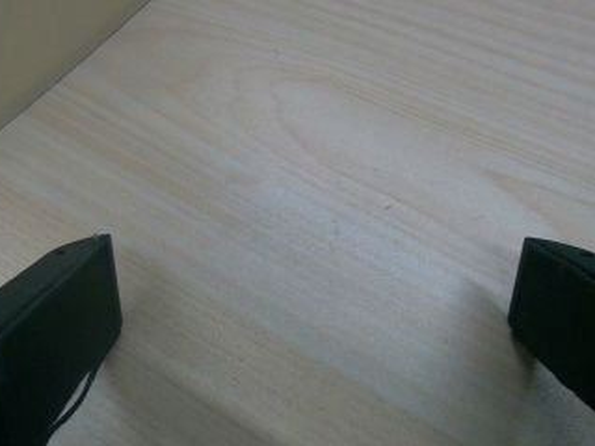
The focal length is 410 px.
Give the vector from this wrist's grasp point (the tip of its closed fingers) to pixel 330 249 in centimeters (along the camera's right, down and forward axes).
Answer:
(0.8, 0.3, 2.4)

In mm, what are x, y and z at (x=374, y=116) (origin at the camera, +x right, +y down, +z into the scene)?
(31, -43, 165)

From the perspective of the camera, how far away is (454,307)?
129 millimetres

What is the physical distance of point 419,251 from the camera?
138 mm

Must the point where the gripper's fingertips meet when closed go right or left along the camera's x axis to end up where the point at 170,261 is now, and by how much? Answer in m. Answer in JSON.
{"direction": "left", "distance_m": 0.046}

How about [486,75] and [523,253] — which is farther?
[486,75]

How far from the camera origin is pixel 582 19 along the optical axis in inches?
7.60

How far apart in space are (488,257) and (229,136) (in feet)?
0.338

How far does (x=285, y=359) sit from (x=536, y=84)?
6.02 inches

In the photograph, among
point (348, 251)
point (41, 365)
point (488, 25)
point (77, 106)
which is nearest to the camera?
point (41, 365)

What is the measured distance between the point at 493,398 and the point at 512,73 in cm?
13.4

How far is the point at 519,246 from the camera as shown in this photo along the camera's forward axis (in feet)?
0.457

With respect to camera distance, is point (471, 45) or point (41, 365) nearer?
point (41, 365)

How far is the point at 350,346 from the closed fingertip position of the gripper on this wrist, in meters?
0.035

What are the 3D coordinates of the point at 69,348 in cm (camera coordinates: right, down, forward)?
(-4.3, 2.4, 7.4)

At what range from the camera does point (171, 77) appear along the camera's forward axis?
17.3 centimetres

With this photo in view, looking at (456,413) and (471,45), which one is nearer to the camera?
(456,413)

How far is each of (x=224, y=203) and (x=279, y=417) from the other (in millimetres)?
73

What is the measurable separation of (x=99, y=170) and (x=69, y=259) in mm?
83

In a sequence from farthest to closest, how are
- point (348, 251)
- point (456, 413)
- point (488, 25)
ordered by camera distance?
point (488, 25), point (348, 251), point (456, 413)

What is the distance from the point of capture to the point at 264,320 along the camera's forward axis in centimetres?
12.6

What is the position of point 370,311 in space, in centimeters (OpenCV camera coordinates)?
(2.3, 2.8, 12.8)

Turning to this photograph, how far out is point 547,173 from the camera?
15.3 cm

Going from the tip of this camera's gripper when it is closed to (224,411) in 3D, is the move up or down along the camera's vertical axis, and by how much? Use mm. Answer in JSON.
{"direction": "down", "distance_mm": 47}

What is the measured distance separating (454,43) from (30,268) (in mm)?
187

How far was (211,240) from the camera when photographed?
0.453 ft

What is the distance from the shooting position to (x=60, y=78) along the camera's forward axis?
0.171 meters
